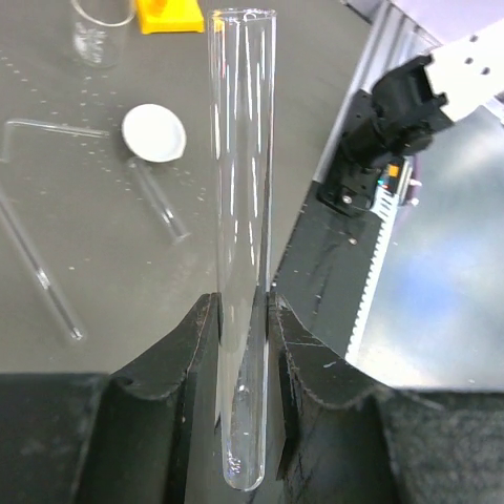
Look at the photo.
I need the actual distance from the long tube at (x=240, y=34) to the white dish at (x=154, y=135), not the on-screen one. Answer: about 35.0 cm
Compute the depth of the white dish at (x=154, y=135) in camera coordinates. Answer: about 43.4 cm
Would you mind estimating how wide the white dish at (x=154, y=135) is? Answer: about 6.6 cm
